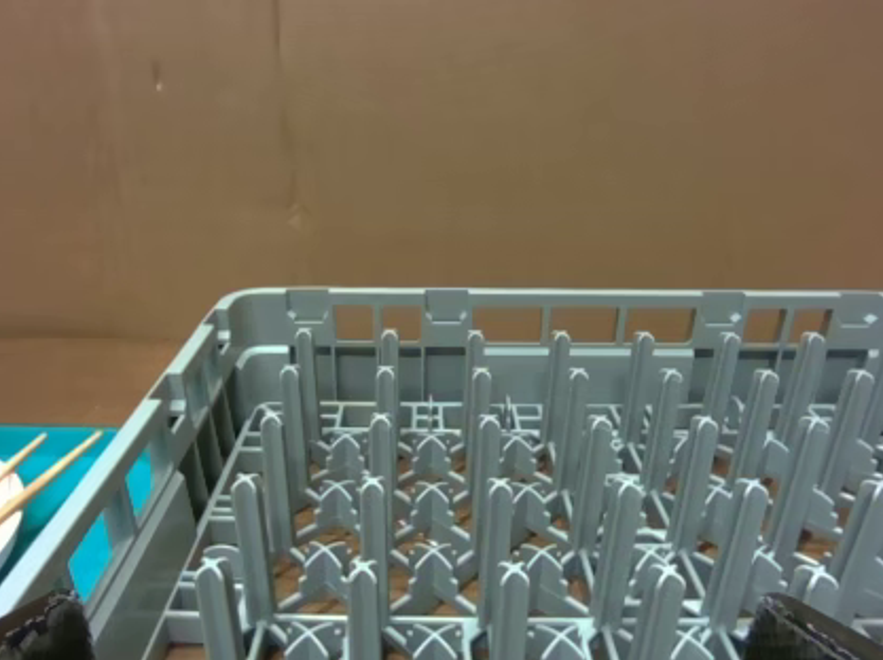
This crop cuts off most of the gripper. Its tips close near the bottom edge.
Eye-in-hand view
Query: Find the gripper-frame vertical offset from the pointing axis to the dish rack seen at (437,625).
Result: Down: 160 mm.
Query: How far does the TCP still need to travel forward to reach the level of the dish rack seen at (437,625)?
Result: 165 mm.
